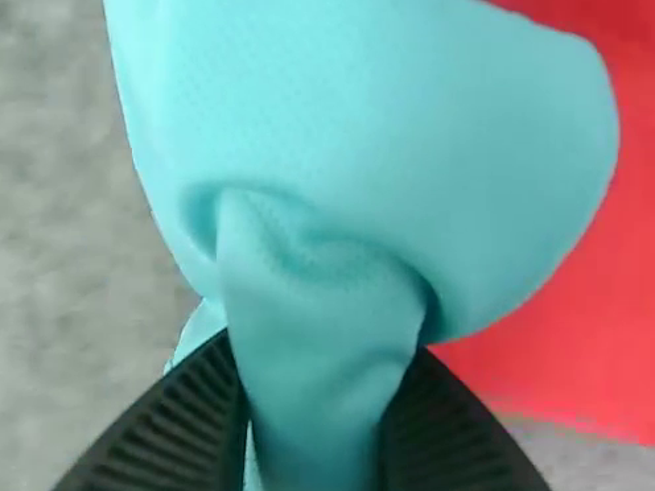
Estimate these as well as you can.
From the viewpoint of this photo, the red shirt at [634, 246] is 21.5 cm away.
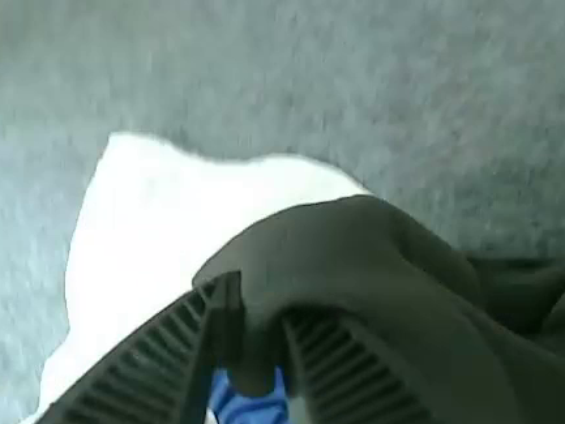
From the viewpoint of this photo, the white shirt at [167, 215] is 36.9 cm away.
